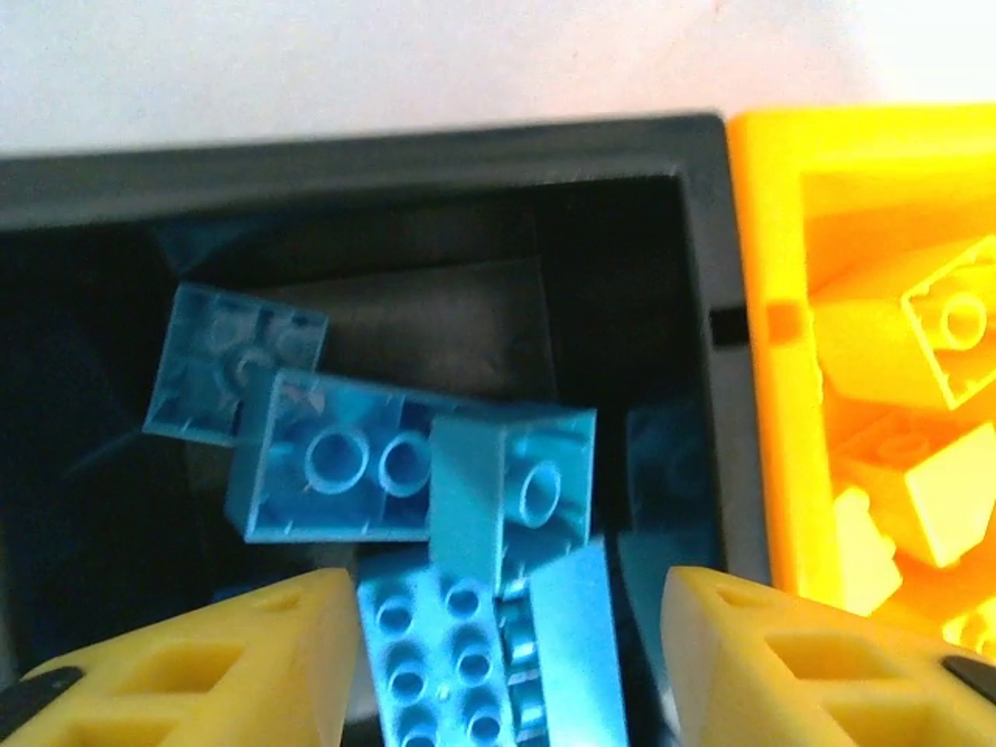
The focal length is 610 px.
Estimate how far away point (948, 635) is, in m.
0.157
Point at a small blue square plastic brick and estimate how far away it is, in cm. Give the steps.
Location: (430, 629)
Endpoints: (371, 663), (500, 642)
Span in pixels = sqrt((500 - 371)**2 + (663 - 642)**2) = 131 px
True span ~ 3.1 cm
Depth = focal length * true span / span in pixels = 610 * 3.1 / 131 = 14.4 cm
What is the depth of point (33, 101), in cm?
14.4
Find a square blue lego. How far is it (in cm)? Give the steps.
Location: (223, 335)
Endpoints: (219, 444), (254, 299)
Span in pixels = sqrt((254 - 219)**2 + (444 - 299)**2) = 149 px
True span ~ 3.3 cm
Depth = focal length * true span / span in pixels = 610 * 3.3 / 149 = 13.5 cm
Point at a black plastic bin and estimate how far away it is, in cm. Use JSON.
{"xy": [534, 263], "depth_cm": 16.7}
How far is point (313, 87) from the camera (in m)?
0.157
